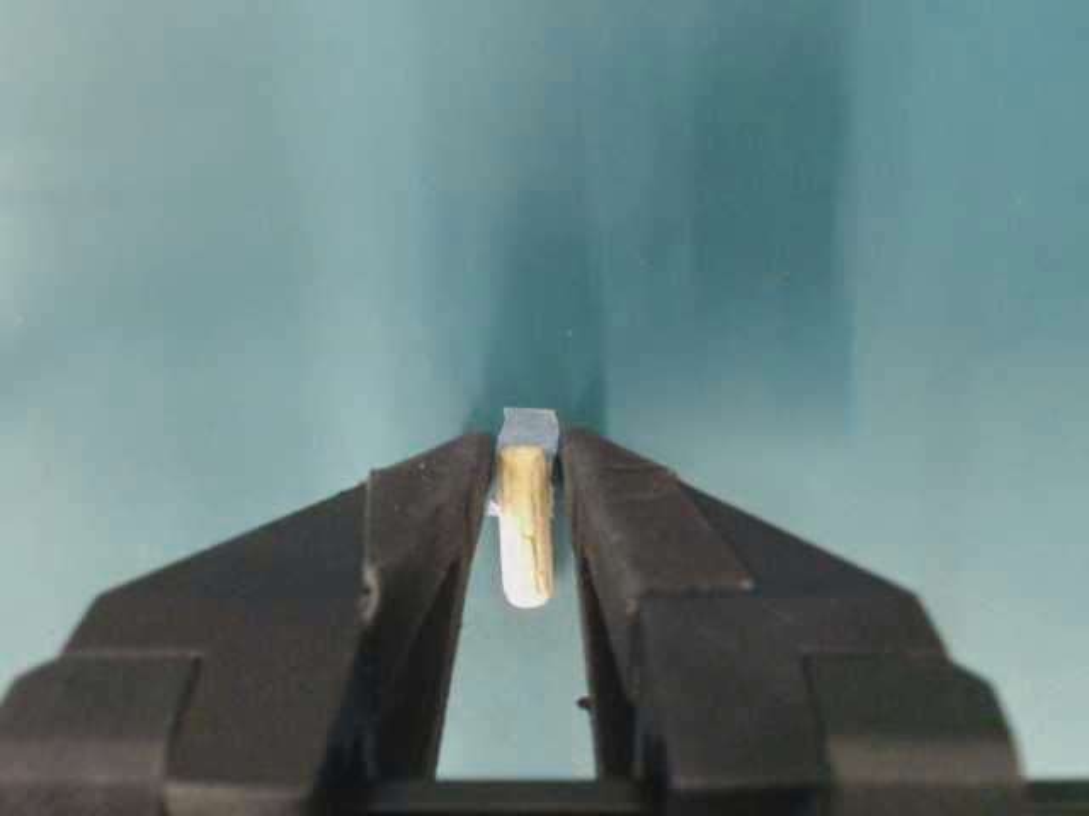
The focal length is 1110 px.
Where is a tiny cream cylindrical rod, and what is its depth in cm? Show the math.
Position in the image: (526, 526)
Opposite edges: (519, 607), (526, 408)
Size in the image = √((526 − 519)² + (607 − 408)²) = 199 px
Real size ≈ 3.3 cm
Distance = focal length × real size / size in the image = 1110 × 3.3 / 199 = 18.4 cm
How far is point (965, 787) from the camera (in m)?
0.077
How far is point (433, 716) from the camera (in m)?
0.130
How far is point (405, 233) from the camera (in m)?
0.176
